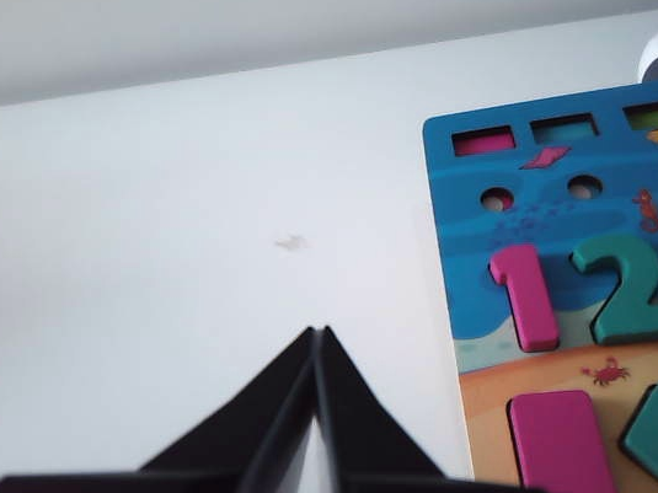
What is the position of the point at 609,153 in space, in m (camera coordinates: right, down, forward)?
(0.113, -0.038, 0.224)

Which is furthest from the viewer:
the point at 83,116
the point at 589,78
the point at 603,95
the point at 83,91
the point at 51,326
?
the point at 83,91

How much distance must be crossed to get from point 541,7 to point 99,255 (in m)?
0.427

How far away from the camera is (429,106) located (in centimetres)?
40.2

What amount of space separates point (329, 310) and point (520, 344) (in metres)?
0.100

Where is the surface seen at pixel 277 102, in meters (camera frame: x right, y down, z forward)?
(-0.041, -0.114, 0.444)

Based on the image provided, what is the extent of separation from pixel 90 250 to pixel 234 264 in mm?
97

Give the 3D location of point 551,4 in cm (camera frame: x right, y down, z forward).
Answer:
(19.9, -21.7, 50.0)

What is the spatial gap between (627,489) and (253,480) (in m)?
0.122

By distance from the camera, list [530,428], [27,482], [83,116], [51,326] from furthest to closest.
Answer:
[83,116], [51,326], [530,428], [27,482]

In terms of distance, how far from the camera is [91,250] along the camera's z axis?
333mm

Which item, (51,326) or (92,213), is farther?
(92,213)

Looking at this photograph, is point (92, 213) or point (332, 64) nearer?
point (92, 213)

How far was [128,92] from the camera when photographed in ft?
1.668

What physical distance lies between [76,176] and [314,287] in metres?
0.228

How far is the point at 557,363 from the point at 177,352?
16.7 centimetres

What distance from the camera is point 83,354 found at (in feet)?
0.894

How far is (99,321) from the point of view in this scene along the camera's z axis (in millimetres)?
287

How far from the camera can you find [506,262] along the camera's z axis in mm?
197

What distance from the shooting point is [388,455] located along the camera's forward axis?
8.4cm

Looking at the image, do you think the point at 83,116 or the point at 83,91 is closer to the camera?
the point at 83,116

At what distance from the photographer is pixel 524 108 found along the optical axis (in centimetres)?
24.5

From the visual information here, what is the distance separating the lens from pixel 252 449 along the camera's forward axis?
0.289 ft
